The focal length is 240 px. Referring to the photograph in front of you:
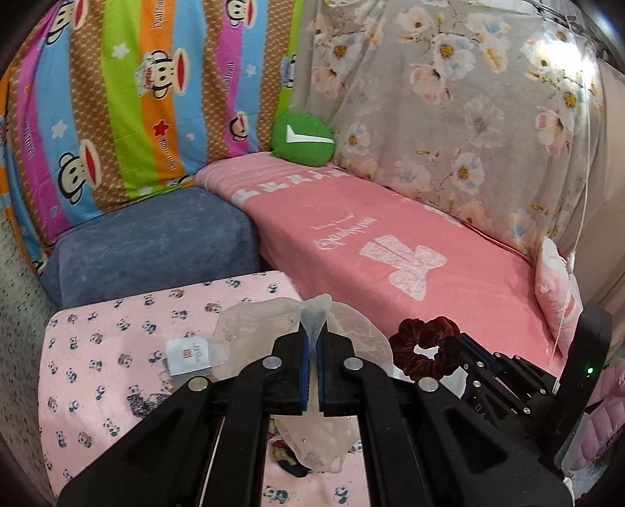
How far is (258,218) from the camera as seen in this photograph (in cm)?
78.8

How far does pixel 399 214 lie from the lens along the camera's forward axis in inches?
35.85

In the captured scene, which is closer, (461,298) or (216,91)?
(461,298)

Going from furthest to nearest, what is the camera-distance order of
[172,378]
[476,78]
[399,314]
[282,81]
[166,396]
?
[282,81] > [476,78] > [399,314] > [172,378] > [166,396]

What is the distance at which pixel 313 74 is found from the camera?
1010 millimetres

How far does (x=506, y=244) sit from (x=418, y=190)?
19.72 inches

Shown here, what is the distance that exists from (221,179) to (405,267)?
2.591 feet

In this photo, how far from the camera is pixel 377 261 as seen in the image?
631mm

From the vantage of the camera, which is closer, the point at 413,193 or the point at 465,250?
the point at 465,250

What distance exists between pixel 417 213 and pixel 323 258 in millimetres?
556

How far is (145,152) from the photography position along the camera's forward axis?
68.2 cm

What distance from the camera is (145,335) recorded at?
0.375 metres

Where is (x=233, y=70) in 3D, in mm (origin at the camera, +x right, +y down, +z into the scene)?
(-338, -775, 755)

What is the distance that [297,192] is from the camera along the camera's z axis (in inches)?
35.87

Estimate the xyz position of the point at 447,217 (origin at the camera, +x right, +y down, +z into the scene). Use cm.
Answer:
(61.7, -16.4, 97.7)

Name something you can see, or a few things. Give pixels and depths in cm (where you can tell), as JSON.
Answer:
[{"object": "dark red velvet scrunchie", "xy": [420, 343], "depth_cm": 21.1}, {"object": "white tag", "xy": [188, 356], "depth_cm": 35.4}, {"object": "pink panda cover", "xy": [98, 351]}]

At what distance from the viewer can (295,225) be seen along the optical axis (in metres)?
0.717

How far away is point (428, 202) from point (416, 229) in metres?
0.311
